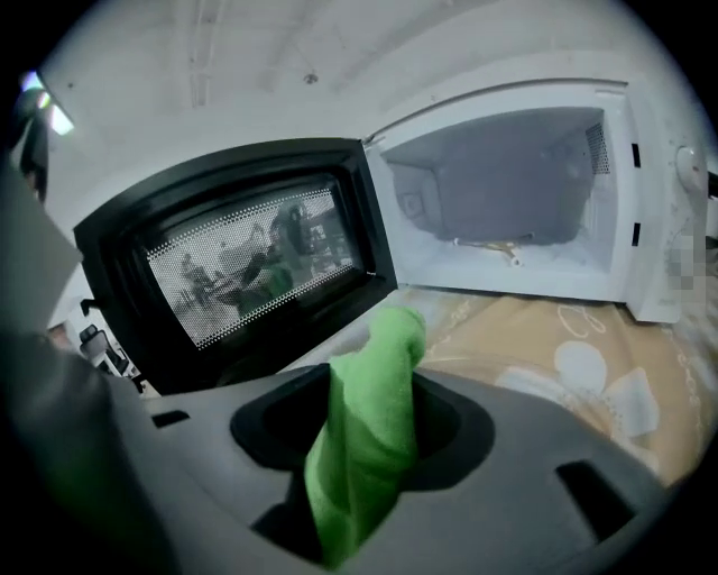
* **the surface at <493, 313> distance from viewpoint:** 17.4cm
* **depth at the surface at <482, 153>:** 24.8cm
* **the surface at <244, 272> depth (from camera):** 15.4cm
